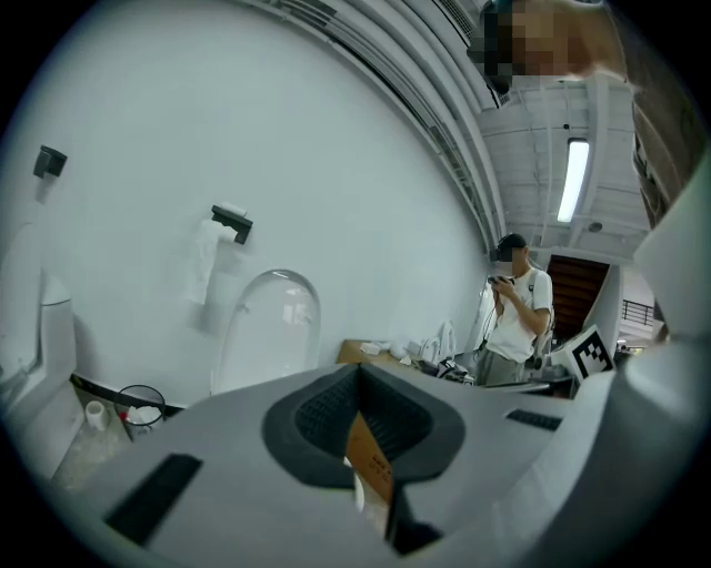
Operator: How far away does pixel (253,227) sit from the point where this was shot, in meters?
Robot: ~0.665 m
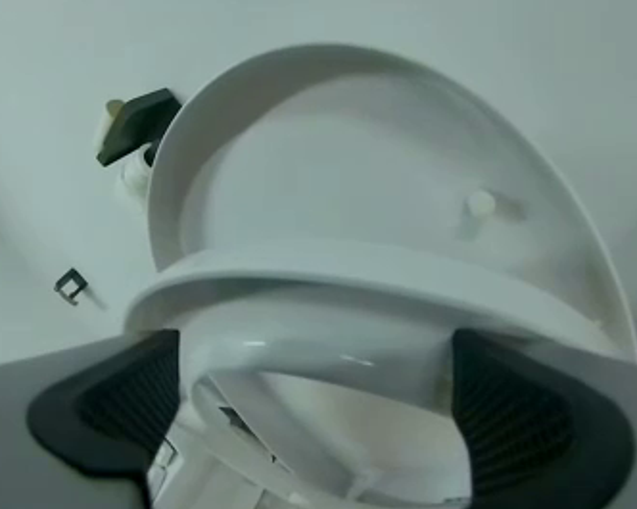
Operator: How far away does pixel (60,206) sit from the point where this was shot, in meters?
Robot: ~0.783 m
